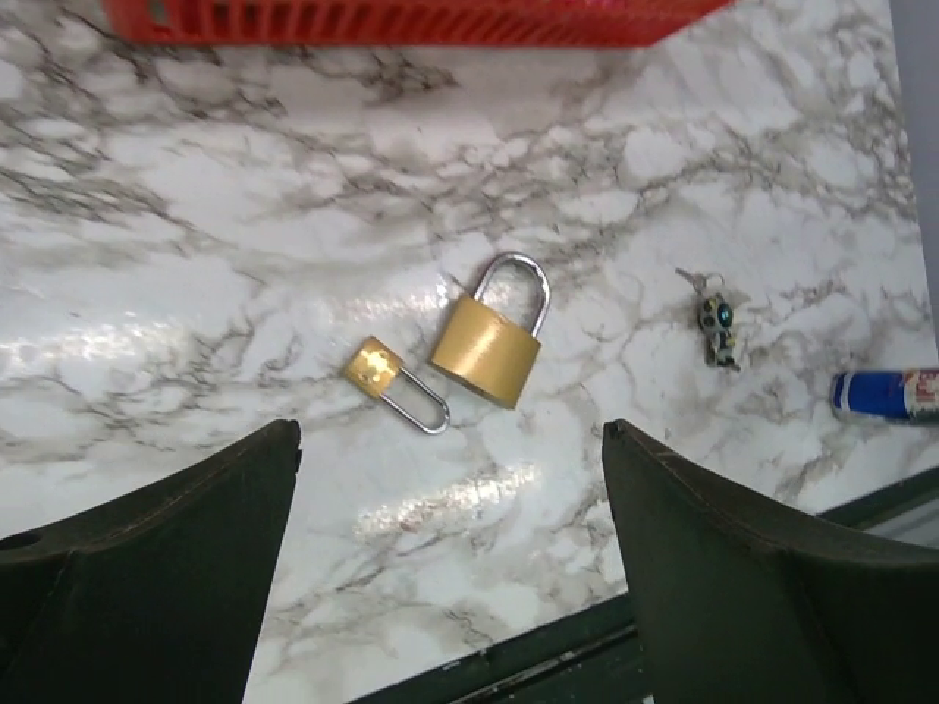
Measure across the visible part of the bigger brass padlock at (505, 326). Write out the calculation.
Actual span ≈ 6.3 cm
Opposite edges: (458, 303), (540, 343)
Span in the image = √((540 − 458)² + (343 − 303)²) = 91 px
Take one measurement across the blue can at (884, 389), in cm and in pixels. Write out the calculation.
Actual span ≈ 4.3 cm
Opposite edges: (884, 371), (884, 420)
Span in the image = 420 − 371 = 49 px
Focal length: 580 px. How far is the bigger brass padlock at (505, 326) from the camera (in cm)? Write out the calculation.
Depth = focal length × actual span ÷ span in the image = 580 × 6.3 ÷ 91 = 40.2 cm
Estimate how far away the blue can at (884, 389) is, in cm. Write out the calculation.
Depth = focal length × actual span ÷ span in the image = 580 × 4.3 ÷ 49 = 50.9 cm
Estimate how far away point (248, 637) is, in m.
0.12
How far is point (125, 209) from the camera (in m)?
0.30
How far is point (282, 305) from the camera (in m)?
0.33
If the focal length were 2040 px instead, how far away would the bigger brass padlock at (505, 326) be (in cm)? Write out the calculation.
Depth = focal length × actual span ÷ span in the image = 2040 × 6.3 ÷ 91 = 141.2 cm
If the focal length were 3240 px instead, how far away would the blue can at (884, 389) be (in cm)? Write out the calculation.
Depth = focal length × actual span ÷ span in the image = 3240 × 4.3 ÷ 49 = 284.3 cm
